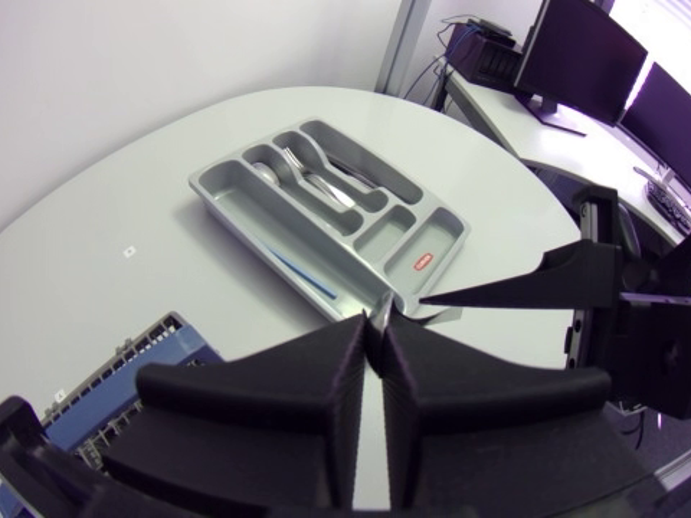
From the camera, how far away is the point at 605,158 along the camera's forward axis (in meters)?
0.993

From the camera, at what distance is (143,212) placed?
44.5cm

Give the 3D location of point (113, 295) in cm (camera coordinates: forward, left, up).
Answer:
(35.8, 31.5, -5.5)

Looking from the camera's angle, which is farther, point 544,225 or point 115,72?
point 544,225

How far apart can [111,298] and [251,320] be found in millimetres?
202

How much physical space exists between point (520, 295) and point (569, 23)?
3.909 ft

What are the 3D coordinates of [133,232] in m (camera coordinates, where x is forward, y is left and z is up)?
(0.422, 0.326, 0.034)

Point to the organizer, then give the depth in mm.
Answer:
(421,241), 510 mm

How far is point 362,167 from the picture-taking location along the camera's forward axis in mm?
572

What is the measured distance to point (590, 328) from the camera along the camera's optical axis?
4.71 inches

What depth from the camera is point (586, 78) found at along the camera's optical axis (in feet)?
2.796

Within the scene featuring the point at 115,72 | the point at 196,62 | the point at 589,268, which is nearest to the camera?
the point at 589,268

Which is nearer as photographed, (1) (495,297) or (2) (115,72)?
(1) (495,297)

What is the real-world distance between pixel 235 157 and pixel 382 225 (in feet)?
0.823

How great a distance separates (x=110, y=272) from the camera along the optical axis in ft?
1.230

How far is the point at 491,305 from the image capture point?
12.8cm

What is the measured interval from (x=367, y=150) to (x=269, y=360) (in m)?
0.533

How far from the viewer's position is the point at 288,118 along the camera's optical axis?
662mm
